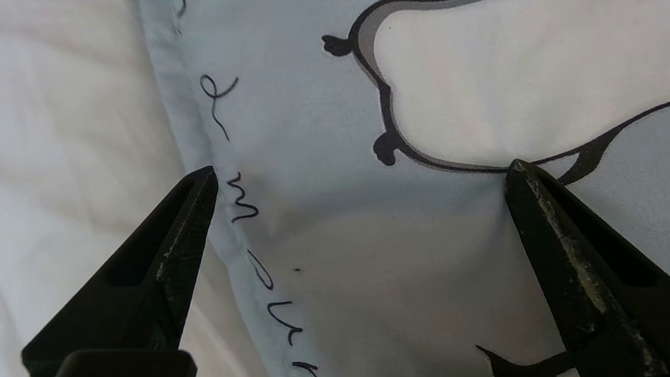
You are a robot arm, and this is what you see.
<question>Check whether the distance from the camera to the surface at column 279, row 137 exceeds 2.1 in. Reply YES or NO.</question>
<answer>YES</answer>
<question>Straight-line distance, the surface at column 279, row 137 to the surface at column 282, row 51?</question>
<answer>1.2 in</answer>
<question>Tell me: the surface at column 552, row 251 or the surface at column 347, row 125, which is nearer the camera?</question>
<answer>the surface at column 552, row 251</answer>
<question>How far does the camera sit from the surface at column 282, row 51?</question>
<answer>5.1 in</answer>
<question>Are the camera and the surface at column 289, row 13 more than 9 in apart? Reply YES or NO.</question>
<answer>NO</answer>
<question>Tell me the distance between the camera and the surface at column 209, row 1.</question>
<answer>5.6 in</answer>
<question>So how far away from us is the surface at column 309, row 86 in this picture?</question>
<answer>5.0 in</answer>
